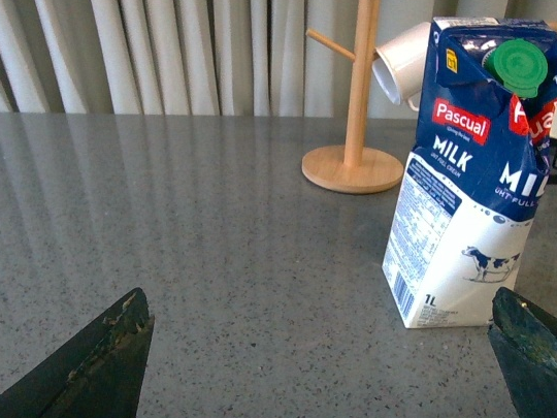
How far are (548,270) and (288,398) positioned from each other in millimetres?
268

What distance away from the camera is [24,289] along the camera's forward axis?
1.075 feet

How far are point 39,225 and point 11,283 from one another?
3.65 inches

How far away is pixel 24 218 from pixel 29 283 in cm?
12.0

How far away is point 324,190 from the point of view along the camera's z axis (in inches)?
19.46

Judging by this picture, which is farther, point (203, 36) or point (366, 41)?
point (203, 36)

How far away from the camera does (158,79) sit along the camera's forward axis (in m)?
0.715

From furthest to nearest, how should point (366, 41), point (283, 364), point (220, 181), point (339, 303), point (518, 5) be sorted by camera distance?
point (518, 5) → point (220, 181) → point (366, 41) → point (339, 303) → point (283, 364)

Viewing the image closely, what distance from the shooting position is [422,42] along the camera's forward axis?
0.437 metres

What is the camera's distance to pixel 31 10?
663mm

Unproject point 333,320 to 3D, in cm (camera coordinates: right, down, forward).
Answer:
(4.1, 8.3, 30.6)

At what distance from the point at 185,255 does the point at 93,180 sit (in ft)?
0.701

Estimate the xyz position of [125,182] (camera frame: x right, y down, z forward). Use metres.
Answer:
(-0.188, -0.033, 0.505)

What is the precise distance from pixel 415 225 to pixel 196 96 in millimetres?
537

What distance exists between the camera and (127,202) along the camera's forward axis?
0.459m

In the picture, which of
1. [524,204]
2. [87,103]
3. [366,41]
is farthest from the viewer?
[87,103]

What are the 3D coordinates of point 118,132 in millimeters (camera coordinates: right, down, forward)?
(-261, -124, 666)

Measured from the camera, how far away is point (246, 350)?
0.279 meters

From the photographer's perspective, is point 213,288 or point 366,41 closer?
point 213,288

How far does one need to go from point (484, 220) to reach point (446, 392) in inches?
4.31

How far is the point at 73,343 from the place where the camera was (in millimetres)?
77

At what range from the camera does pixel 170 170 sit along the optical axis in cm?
53.5

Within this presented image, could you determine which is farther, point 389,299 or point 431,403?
point 389,299
